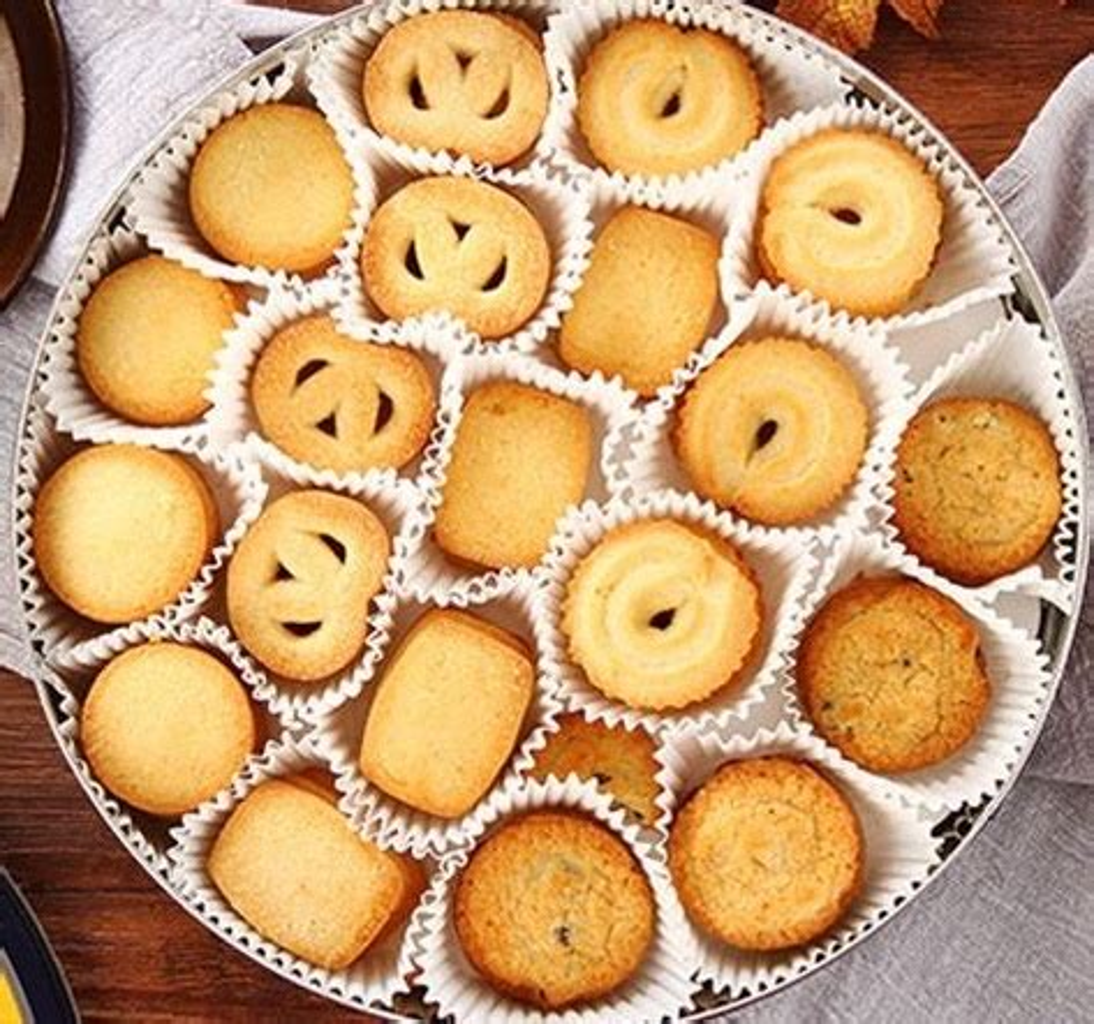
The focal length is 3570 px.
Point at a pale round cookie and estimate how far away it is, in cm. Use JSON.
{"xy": [662, 616], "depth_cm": 89.0}
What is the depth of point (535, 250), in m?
0.898
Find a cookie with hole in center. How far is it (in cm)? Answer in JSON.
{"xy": [456, 255], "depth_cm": 89.7}
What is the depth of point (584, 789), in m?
0.902
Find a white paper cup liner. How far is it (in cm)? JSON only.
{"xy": [1046, 398], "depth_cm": 90.2}
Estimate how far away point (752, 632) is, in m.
0.888
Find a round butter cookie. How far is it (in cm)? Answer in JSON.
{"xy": [553, 909], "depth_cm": 90.3}
